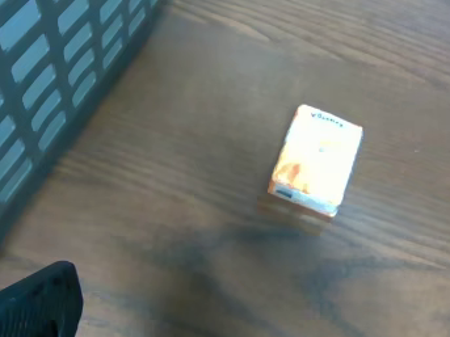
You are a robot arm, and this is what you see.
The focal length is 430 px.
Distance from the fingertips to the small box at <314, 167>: 213 mm.
